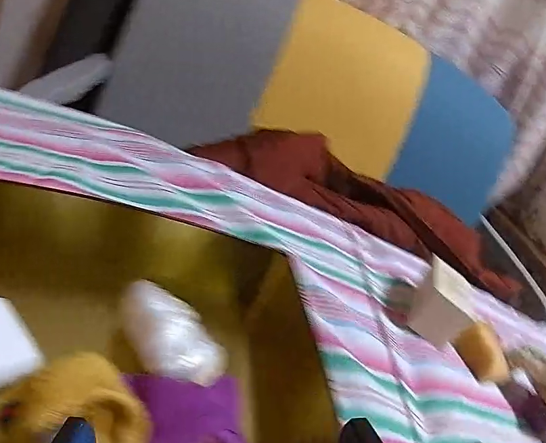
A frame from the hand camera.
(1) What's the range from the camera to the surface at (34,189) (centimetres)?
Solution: Around 24.5 cm
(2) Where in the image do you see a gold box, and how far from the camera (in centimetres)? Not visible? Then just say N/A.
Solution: (280,297), 27.9 cm
